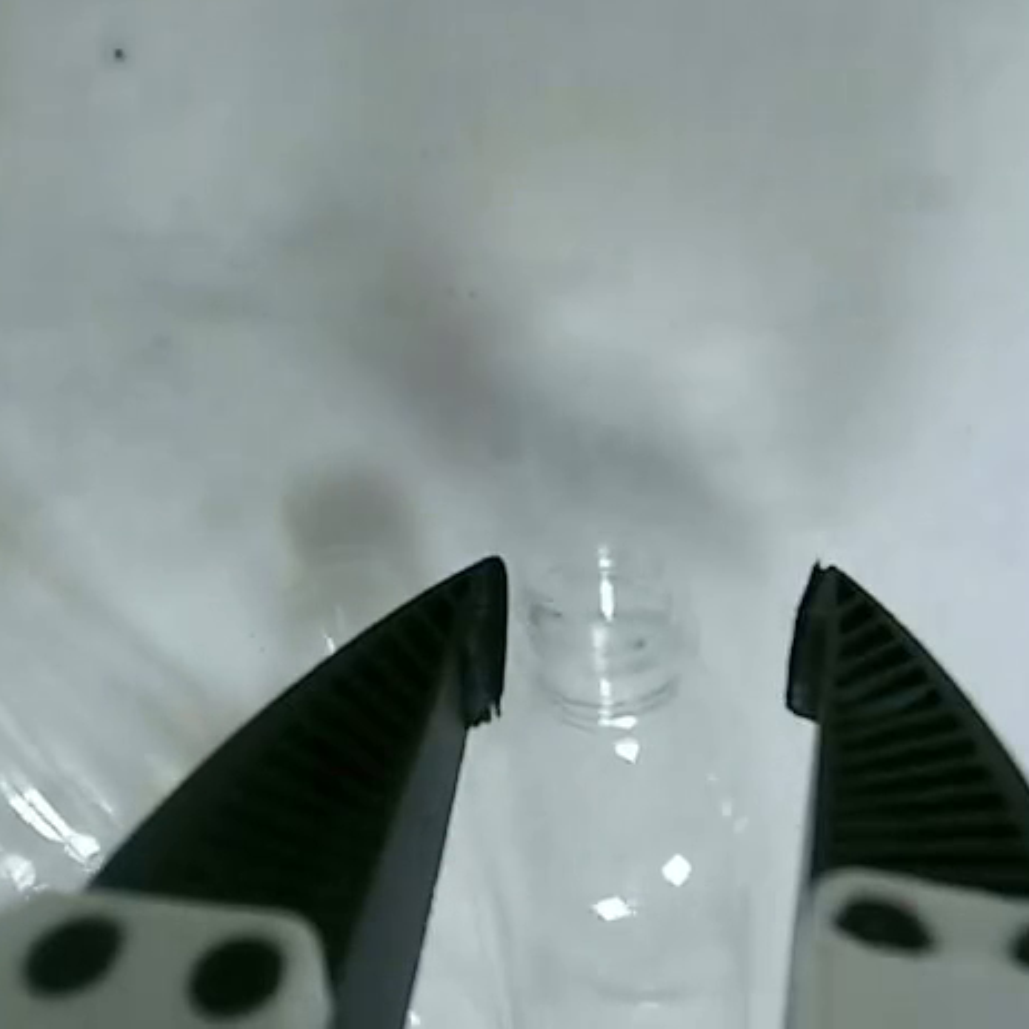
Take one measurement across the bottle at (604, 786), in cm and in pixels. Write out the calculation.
Real size ≈ 3.8 cm
Endpoints: (507, 786), (725, 786)
Size in pixels = 725 - 507 = 218 px
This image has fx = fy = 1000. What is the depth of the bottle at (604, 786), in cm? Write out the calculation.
Distance from the camera = focal length × real size / size in pixels = 1000 × 3.8 / 218 = 17.4 cm
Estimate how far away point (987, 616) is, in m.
0.159
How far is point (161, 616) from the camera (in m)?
0.158
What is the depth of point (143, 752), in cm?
16.8
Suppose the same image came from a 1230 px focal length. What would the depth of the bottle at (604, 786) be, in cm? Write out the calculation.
Distance from the camera = focal length × real size / size in pixels = 1230 × 3.8 / 218 = 21.4 cm
